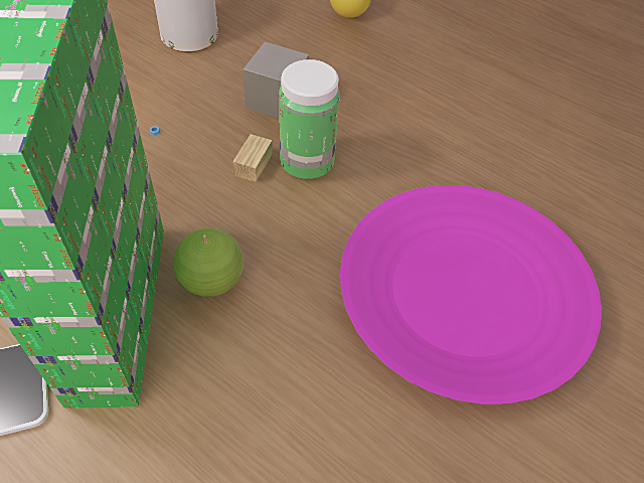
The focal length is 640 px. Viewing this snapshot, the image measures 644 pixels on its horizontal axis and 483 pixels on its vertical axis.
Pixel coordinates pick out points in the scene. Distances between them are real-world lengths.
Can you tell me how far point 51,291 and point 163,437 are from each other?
18.4 cm

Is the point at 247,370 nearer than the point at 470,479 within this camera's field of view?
No

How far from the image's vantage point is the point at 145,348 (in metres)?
0.56

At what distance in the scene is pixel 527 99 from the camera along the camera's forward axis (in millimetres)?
791

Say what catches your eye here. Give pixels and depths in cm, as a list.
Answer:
- plate (470, 294): 60.7 cm
- block (268, 76): 70.8 cm
- jar (308, 118): 61.8 cm

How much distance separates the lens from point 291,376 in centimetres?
55.2

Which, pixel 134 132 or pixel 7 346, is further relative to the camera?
pixel 7 346

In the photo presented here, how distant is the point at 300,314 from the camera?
0.59m

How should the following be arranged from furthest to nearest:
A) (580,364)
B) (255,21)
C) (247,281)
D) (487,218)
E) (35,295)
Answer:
(255,21)
(487,218)
(247,281)
(580,364)
(35,295)

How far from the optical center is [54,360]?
45.9 centimetres

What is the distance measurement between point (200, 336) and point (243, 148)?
219 millimetres

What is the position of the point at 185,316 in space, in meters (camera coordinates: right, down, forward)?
(-0.125, 0.068, 0.584)

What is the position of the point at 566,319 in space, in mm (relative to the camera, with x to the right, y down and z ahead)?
(224, 71, 586)

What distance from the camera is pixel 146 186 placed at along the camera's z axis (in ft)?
1.84

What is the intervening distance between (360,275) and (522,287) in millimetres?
158

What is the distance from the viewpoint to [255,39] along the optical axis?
840 millimetres

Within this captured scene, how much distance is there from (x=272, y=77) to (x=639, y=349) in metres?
0.46

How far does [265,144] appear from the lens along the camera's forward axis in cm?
69.2
